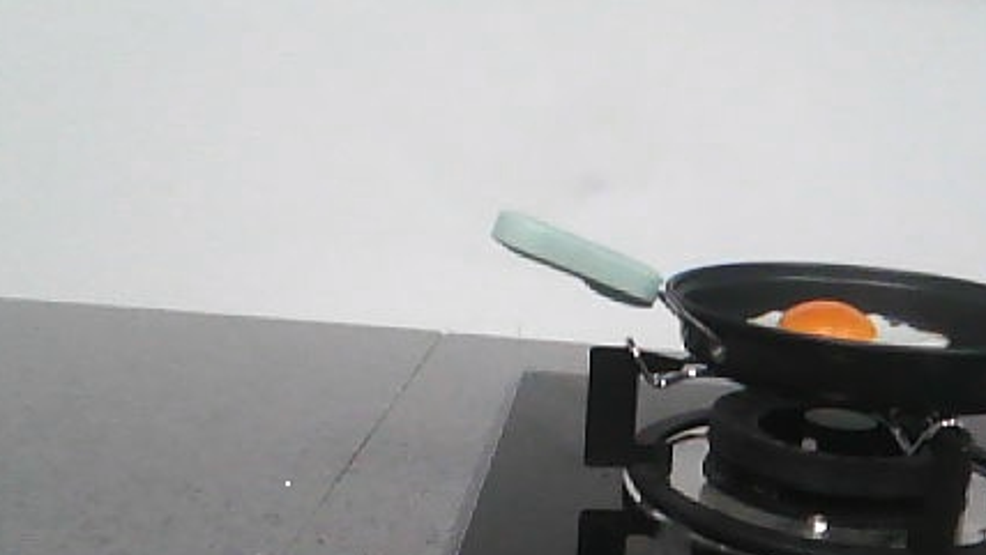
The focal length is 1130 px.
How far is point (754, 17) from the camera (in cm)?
68.3
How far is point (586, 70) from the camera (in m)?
0.691
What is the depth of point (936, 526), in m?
0.408
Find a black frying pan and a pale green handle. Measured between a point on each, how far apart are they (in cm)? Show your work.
Black frying pan: pixel (895, 374), depth ≈ 38.4 cm
Pale green handle: pixel (574, 254), depth ≈ 38.7 cm
Gap across the image ≈ 11.7 cm
Depth gap = 38.7 − 38.4 = 0.3 cm
Straight-line distance = √(gap across the image² + depth gap²) = √(11.7² + 0.3²) = 11.7 cm
